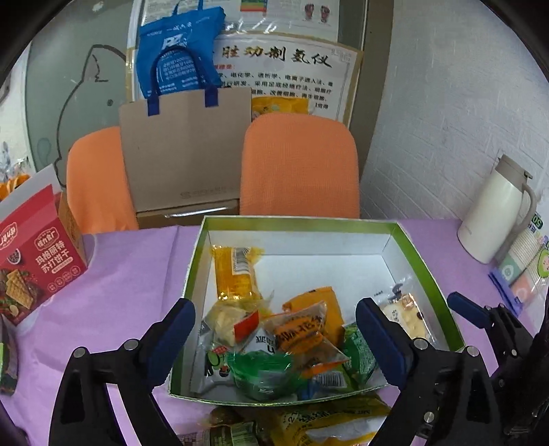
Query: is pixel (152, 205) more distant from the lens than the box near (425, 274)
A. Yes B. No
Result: A. Yes
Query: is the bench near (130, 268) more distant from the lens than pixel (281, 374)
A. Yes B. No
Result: A. Yes
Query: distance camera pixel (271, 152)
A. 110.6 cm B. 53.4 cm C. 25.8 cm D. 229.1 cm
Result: B. 53.4 cm
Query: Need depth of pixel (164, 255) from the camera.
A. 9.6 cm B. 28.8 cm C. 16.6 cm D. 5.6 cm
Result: B. 28.8 cm
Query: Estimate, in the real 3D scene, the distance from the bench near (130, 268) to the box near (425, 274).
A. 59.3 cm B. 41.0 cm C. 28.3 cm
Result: B. 41.0 cm
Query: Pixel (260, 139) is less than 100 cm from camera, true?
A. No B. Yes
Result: B. Yes
